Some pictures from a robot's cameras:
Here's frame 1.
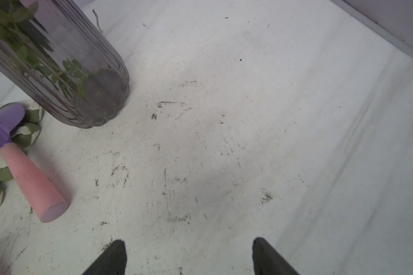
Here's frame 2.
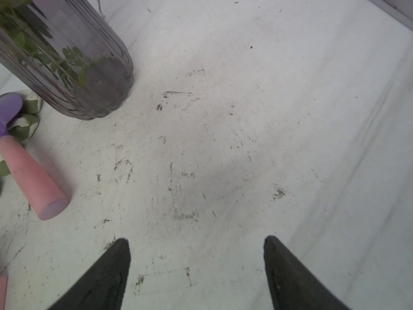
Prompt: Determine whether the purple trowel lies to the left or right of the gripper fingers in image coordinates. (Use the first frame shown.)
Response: left

